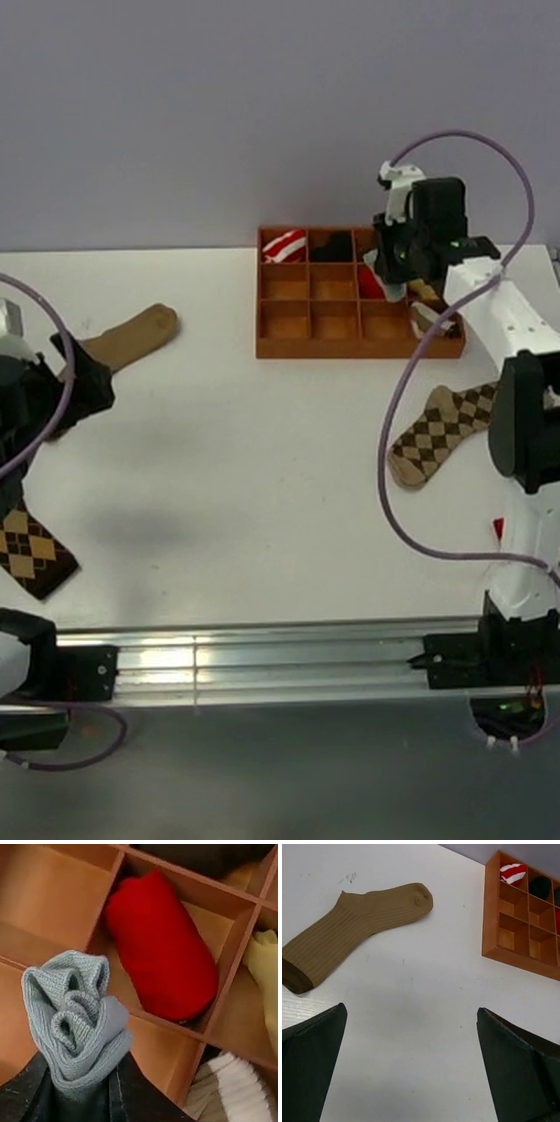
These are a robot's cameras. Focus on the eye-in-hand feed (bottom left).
- the rolled grey sock at pixel (74, 1020) distance from lens: 11.6 cm
- viewer distance to the spot at (146, 940): 24.6 cm
- the spot at (223, 1076) depth estimate: 24.2 cm
- more distant of the spot at (149, 1071) / the spot at (110, 1074): the spot at (149, 1071)
- Euclidean distance the spot at (110, 1074) to the rolled grey sock at pixel (74, 1020): 1.8 cm
- the spot at (146, 940) / the spot at (223, 1076) distance: 8.6 cm
